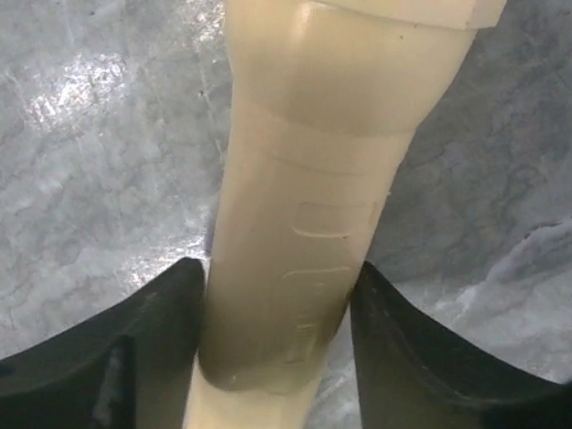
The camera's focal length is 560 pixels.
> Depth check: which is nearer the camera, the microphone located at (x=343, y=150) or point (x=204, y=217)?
The microphone located at (x=343, y=150)
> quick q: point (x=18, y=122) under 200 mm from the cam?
Yes
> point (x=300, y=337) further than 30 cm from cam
No
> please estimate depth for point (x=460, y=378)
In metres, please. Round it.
0.07 m
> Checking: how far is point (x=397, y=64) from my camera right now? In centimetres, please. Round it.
9 cm
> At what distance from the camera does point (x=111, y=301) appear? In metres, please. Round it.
0.17 m
